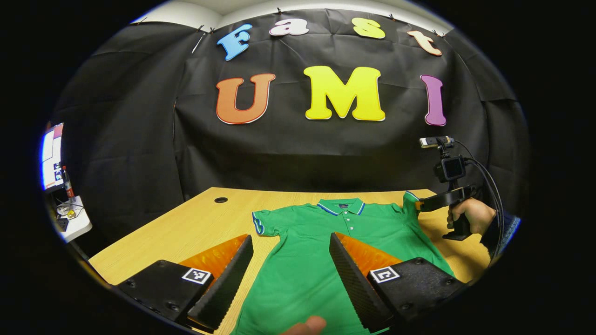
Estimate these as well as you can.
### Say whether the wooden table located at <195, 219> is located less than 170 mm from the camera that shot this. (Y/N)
N

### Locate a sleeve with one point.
<410, 203>

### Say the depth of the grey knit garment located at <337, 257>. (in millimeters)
Not in frame

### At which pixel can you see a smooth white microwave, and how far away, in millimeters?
Not in the image

